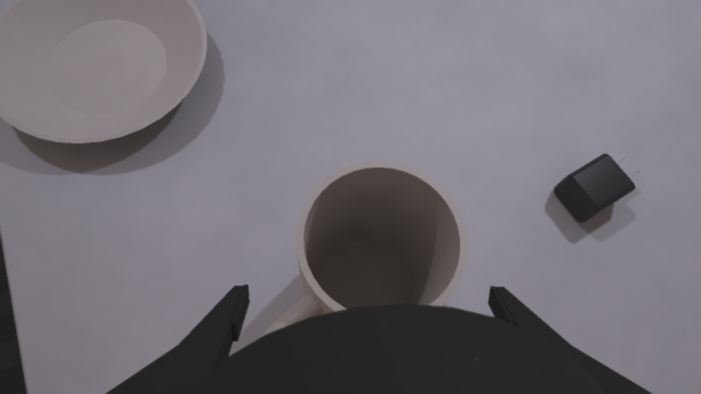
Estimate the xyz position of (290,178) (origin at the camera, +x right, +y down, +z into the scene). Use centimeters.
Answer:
(-3.9, -1.2, 31.7)

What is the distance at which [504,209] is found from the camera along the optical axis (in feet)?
1.045

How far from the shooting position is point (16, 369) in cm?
99.9

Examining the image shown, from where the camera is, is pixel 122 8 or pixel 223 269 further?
pixel 122 8

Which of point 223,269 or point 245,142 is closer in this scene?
point 223,269

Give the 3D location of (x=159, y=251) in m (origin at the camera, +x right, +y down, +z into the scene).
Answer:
(-0.116, 0.033, 0.293)

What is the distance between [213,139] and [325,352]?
0.925ft

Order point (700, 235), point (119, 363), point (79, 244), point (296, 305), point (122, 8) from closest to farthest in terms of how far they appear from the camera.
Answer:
point (296, 305) < point (119, 363) < point (79, 244) < point (700, 235) < point (122, 8)

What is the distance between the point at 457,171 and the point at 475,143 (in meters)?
0.026

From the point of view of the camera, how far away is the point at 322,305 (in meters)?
0.191

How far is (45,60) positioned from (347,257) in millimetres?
249

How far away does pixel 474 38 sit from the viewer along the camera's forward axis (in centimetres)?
37.2

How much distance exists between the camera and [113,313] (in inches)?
10.93

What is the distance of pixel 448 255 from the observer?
0.692 ft

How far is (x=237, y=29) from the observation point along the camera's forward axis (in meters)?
0.361

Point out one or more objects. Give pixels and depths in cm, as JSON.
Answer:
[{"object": "plate", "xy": [96, 65], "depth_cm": 33.6}, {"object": "plug", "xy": [594, 187], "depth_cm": 30.0}]

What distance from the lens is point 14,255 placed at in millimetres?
287

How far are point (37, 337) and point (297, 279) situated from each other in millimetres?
147
